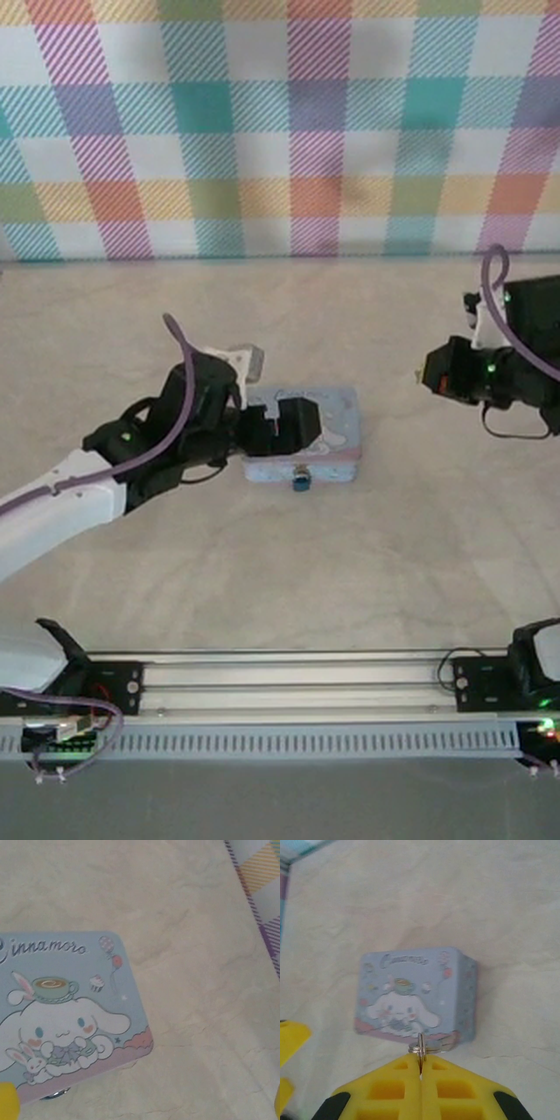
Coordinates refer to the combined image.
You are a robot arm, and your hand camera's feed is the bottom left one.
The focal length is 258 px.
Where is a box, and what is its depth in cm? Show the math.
Position in the image: (69, 971)
Edges: (43, 932), (46, 1096)
Size in the image = sqrt((46 - 43)**2 + (1096 - 932)**2) = 164 px
Physical size ~ 13.1 cm
Distance = focal length * physical size / size in the image = 258 * 13.1 / 164 = 20.6 cm
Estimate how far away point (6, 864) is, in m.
0.298
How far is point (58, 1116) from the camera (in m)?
0.252
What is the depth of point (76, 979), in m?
0.223
